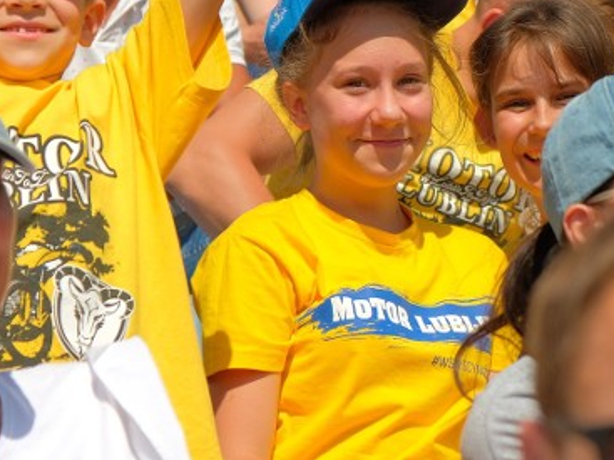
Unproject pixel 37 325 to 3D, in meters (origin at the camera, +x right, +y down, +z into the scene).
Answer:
(-0.52, 0.19, 7.46)

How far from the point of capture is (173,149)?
7927 millimetres

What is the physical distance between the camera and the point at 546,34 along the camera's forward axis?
824cm

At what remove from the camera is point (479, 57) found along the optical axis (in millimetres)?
8536

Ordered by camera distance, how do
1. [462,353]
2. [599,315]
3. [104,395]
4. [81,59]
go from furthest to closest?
[81,59]
[462,353]
[104,395]
[599,315]

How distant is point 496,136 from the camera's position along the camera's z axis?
28.4 ft

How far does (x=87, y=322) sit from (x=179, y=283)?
267 mm

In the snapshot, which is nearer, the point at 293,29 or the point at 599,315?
the point at 599,315

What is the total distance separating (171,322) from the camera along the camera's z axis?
24.4 feet

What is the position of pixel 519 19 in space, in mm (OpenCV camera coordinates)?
(466, -462, 8385)

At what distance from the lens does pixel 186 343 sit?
7.42 m

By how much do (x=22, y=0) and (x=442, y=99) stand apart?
140 cm

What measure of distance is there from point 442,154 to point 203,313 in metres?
1.60

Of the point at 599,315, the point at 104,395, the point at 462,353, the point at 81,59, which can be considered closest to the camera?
the point at 599,315

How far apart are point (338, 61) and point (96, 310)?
1.04 metres

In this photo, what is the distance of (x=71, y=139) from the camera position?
25.1ft

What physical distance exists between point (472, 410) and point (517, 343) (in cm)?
139

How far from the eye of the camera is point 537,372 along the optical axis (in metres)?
3.26

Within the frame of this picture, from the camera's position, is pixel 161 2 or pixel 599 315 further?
pixel 161 2

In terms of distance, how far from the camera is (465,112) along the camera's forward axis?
9.06 metres

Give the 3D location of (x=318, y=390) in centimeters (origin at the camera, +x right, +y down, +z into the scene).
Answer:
(2, 32, 764)

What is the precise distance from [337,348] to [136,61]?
2.47 ft
